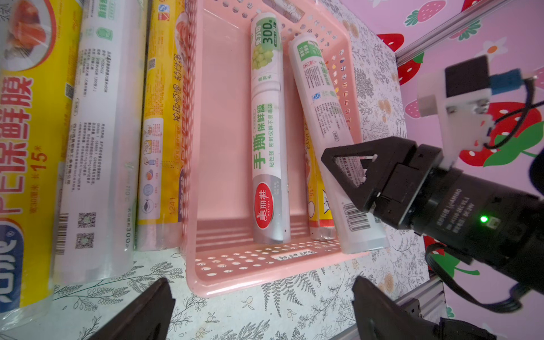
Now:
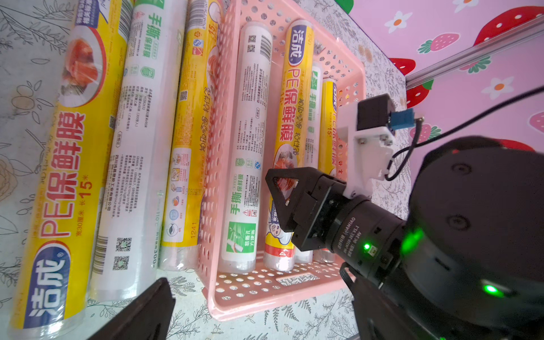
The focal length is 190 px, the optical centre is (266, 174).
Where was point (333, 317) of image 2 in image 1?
[341, 300]
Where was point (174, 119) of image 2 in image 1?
[143, 89]
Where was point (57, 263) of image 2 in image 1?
[7, 243]
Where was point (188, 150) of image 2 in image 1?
[160, 119]
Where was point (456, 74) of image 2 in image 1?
[446, 43]
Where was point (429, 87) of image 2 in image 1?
[420, 61]
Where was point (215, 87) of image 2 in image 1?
[187, 56]
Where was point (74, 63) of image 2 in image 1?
[17, 25]
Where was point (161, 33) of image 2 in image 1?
out of view
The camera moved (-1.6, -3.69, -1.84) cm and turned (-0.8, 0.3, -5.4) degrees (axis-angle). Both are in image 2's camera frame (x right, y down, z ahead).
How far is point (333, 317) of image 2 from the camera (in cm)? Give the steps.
Match in image 1: (341, 300)
Lens distortion: small, but non-square pixels can throw off triangulation
Estimated depth: about 35.4 cm
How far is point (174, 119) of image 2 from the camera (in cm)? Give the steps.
Match in image 1: (143, 89)
Lens distortion: small
With the camera's turn undone = (143, 89) rotated by (0.8, -0.3, 5.4) degrees = (150, 74)
Parallax in y = 74 - 119 = -45 px
Pixels from centre = 74 - 174 = -100 px
Depth = (focal length * move down - pixels from centre * move ahead) / parallax = (190 * (-3.69) - (-100) * (-1.84)) / (-45) = (-701.1 - 184) / (-45) = -885.1 / (-45) = 19.7 cm
